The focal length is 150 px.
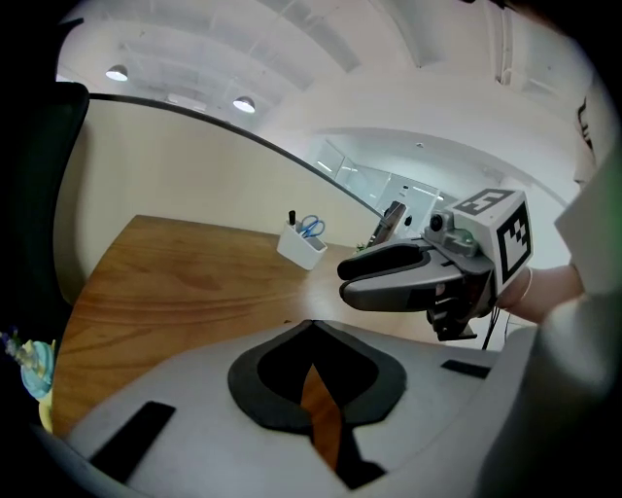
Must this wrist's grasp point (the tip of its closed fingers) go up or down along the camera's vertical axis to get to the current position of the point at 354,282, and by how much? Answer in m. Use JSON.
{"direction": "up", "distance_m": 0.025}

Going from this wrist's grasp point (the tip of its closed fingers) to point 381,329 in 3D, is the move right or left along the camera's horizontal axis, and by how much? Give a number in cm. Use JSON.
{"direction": "right", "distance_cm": 14.2}

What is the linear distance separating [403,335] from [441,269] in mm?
283

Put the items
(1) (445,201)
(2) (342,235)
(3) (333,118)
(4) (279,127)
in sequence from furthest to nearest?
(4) (279,127) → (1) (445,201) → (3) (333,118) → (2) (342,235)

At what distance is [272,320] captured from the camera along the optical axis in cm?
19.7

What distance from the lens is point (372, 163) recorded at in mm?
3328

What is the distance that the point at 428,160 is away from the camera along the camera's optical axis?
95.55 inches

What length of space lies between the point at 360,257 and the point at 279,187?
390 mm

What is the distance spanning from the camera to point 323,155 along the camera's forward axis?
3264 mm

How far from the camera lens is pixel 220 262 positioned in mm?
254

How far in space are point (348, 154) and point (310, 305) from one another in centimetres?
437.0

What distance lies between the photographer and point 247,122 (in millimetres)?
3625

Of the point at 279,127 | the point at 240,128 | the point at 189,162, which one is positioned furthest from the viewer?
the point at 279,127

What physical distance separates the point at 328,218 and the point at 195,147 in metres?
0.55

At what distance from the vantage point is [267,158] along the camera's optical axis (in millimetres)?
382

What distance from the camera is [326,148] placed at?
321.9 centimetres

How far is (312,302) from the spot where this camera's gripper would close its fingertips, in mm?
170

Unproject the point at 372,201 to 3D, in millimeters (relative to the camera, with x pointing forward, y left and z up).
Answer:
(3482, -1546, 1213)

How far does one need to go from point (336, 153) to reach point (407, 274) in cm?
427.6

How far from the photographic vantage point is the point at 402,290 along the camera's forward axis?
98 millimetres

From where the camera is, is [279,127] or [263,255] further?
[279,127]

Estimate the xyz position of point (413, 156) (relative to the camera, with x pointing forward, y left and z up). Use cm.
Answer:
(262.6, -232.0, 213.5)

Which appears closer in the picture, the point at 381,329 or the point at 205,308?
the point at 205,308

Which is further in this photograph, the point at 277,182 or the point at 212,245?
the point at 277,182

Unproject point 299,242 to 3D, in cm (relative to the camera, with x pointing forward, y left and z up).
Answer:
(36.6, 3.0, 1.7)

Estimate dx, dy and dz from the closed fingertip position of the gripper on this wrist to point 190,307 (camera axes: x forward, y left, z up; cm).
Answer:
(3.8, 16.3, -2.1)

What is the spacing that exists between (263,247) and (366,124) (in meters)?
2.37
